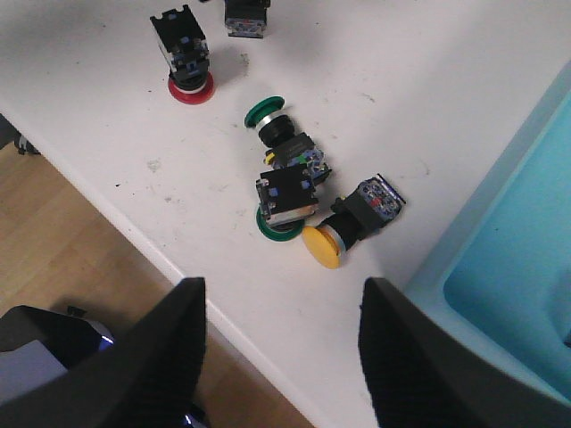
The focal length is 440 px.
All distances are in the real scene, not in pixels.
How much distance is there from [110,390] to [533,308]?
0.357 meters

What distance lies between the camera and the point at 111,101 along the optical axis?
359 millimetres

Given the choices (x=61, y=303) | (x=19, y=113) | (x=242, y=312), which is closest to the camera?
(x=242, y=312)

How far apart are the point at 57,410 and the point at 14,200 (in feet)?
3.828

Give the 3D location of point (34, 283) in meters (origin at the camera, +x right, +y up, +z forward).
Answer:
(-0.560, -0.181, 1.001)

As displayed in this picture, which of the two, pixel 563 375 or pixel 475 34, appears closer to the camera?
pixel 563 375

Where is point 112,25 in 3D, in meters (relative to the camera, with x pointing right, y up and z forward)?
(-0.143, 0.150, 0.372)

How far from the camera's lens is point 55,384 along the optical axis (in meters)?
0.067

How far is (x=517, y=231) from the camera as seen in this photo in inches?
14.11

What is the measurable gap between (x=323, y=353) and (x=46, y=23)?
13.63 inches

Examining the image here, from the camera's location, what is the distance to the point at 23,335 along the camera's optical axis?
814 millimetres

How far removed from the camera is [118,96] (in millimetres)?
361

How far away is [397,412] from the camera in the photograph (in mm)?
89

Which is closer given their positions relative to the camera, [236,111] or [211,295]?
[211,295]

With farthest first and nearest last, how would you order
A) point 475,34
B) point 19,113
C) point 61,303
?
point 61,303
point 475,34
point 19,113

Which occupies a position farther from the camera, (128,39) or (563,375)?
(128,39)

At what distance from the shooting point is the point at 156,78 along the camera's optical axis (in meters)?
0.369

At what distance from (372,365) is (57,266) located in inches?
42.00

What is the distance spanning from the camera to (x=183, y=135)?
0.364m

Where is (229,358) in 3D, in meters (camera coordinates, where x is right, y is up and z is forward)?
(-0.120, -0.350, 1.001)

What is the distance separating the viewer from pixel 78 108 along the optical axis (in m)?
0.356

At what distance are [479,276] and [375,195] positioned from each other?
0.105m

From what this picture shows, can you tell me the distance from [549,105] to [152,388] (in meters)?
0.428
